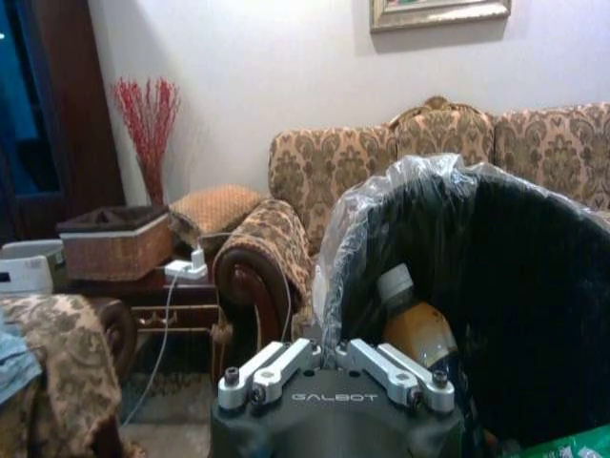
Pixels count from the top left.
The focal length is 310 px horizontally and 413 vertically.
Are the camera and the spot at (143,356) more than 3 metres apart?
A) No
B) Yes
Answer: A
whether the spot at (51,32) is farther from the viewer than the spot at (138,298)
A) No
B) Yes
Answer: B
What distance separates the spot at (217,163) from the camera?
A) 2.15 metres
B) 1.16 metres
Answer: A
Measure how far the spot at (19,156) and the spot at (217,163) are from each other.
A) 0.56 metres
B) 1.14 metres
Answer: B
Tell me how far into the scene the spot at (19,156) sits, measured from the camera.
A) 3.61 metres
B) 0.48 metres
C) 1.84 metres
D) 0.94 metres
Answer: C
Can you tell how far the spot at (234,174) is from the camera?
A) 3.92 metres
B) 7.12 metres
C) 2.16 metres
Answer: C
